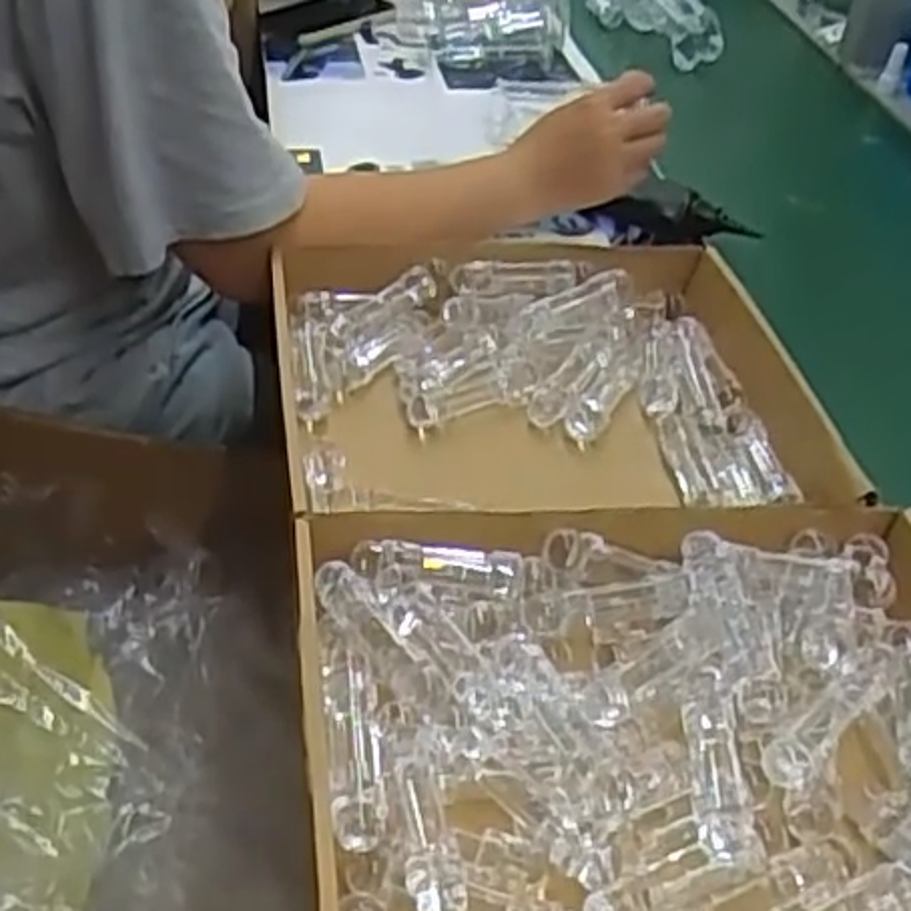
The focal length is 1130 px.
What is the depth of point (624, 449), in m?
0.655
